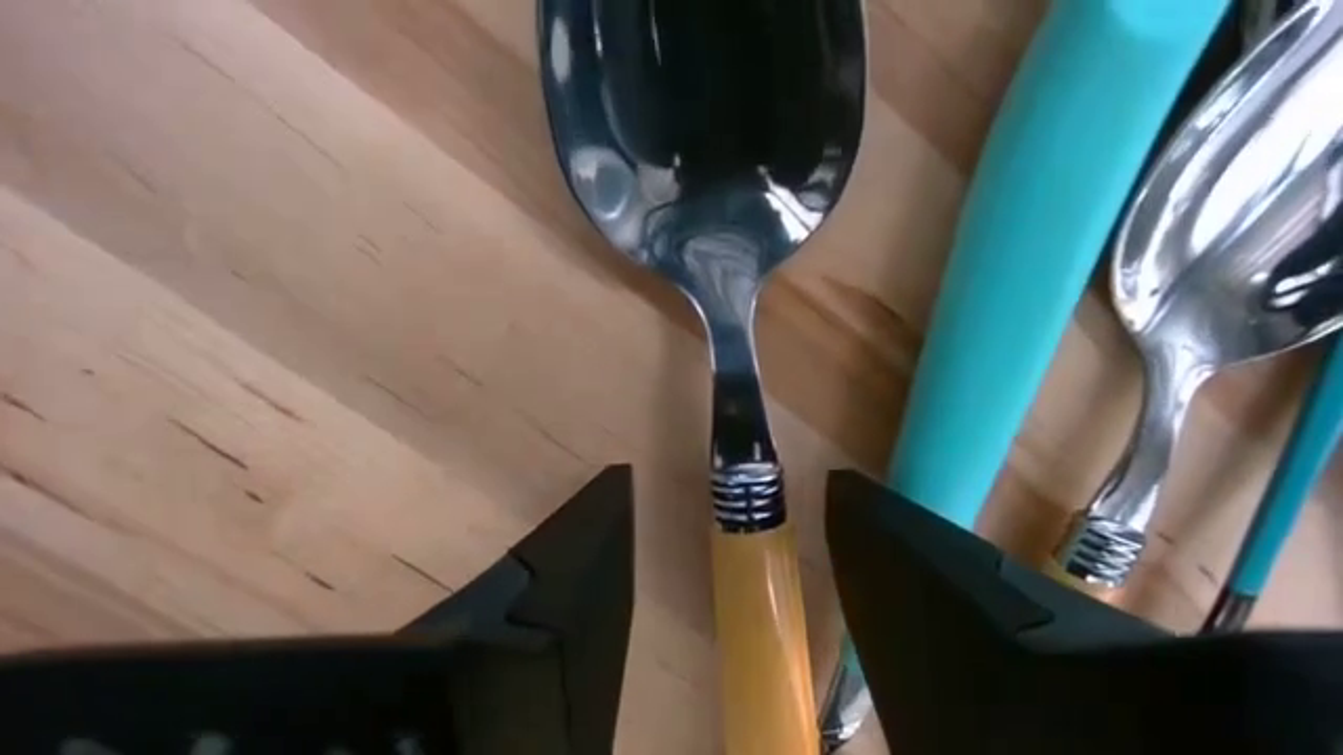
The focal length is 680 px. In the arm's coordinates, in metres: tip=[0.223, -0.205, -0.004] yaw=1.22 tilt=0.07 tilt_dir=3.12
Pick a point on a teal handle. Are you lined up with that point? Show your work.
Teal handle: pixel (1033, 231)
Where the gripper would land: (750, 491)
Offset right in the picture ≈ 0.032 m
Offset up in the picture ≈ 0.043 m
Picture right, in the arm's axes = (cos(yaw), sin(yaw)) = (cos(1.22), sin(1.22)) = (0.344, 0.939)
Picture up, in the arm's axes = (-sin(yaw), cos(yaw)) = (-0.939, 0.344)
Move = offset right × picture right + offset up × picture up = 0.032 × (0.344, 0.939) + 0.043 × (-0.939, 0.344) = (-0.029, 0.045) m
Target = tip + move = (0.223, -0.205) + (-0.029, 0.045) = (0.194, -0.160) m
Distance to move = √((-0.029)² + 0.045²) = 0.054 m
Lined up (within 0.02 m)? 0.054 ≥ 0.02, so no
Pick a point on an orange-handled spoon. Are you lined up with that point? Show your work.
Orange-handled spoon: pixel (758, 609)
Where the gripper would land: (750, 491)
Offset right in the picture ≈ 0.000 m
Offset up in the picture ≈ -0.015 m
Picture right, in the arm's axes = (cos(yaw), sin(yaw)) = (cos(1.22), sin(1.22)) = (0.344, 0.939)
Picture up, in the arm's axes = (-sin(yaw), cos(yaw)) = (-0.939, 0.344)
Move = offset right × picture right + offset up × picture up = 0.000 × (0.344, 0.939) + (-0.015) × (-0.939, 0.344) = (0.014, -0.005) m
Target = tip + move = (0.223, -0.205) + (0.014, -0.005) = (0.237, -0.210) m
Distance to move = √(0.014² + (-0.005)²) = 0.015 m
Lined up (within 0.02 m)? 0.015 < 0.02, so yes
